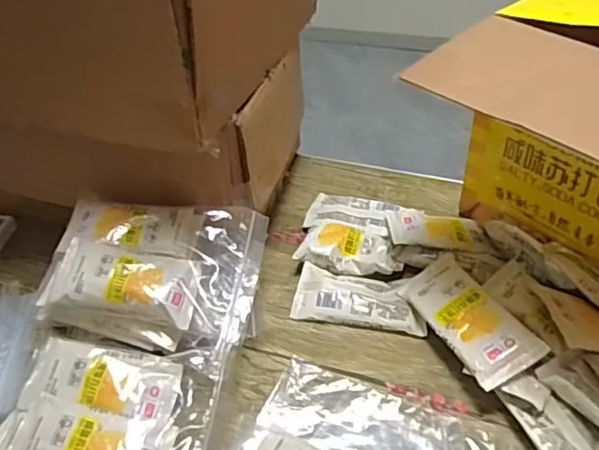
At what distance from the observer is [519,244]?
0.616 m

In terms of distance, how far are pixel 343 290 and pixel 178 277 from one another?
17.3 cm

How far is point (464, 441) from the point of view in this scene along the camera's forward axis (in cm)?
49.2

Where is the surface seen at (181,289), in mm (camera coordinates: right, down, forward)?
(-111, 60, 537)

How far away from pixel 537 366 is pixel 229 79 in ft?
1.218

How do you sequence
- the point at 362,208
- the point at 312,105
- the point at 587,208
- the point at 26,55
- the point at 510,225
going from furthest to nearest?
the point at 312,105 → the point at 362,208 → the point at 510,225 → the point at 587,208 → the point at 26,55

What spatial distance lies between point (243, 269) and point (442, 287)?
7.76 inches

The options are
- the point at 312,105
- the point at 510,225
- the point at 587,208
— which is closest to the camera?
the point at 587,208

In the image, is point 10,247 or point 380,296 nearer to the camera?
point 380,296

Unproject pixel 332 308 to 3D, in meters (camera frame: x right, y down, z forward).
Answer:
(0.034, 0.085, 0.600)

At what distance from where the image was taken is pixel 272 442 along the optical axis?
0.503m

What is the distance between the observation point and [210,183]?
1.900 feet

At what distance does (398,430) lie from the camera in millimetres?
510

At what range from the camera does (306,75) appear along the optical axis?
2.400 metres

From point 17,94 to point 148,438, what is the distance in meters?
0.339

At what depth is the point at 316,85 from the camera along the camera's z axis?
239.8 cm

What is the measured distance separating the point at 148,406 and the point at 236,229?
0.183m

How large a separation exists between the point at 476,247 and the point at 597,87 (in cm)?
24.4

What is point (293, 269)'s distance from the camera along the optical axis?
66.3 centimetres

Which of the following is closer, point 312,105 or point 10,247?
point 10,247

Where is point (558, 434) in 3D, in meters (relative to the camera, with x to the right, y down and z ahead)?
(0.206, 0.167, 0.482)

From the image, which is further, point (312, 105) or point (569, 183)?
point (312, 105)

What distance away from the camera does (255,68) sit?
0.570 metres
